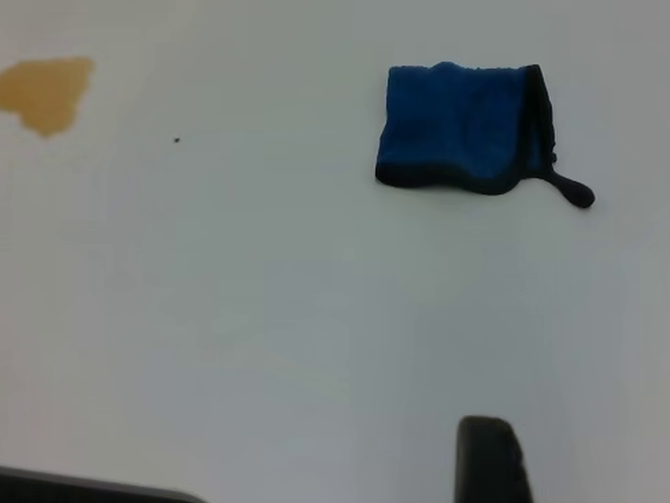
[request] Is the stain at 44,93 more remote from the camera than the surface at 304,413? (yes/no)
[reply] Yes
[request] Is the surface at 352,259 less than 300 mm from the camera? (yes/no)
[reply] No
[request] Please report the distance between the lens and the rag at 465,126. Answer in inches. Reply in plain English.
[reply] From the lens, the rag at 465,126 is about 23.1 in away.
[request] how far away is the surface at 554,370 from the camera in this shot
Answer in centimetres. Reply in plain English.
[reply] Along the camera's viewing axis, the surface at 554,370 is 50.3 cm out.
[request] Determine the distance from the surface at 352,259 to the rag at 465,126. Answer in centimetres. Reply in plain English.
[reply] The distance from the surface at 352,259 to the rag at 465,126 is 12.9 cm.
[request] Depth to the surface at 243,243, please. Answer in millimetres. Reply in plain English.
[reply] The surface at 243,243 has a depth from the camera of 552 mm.
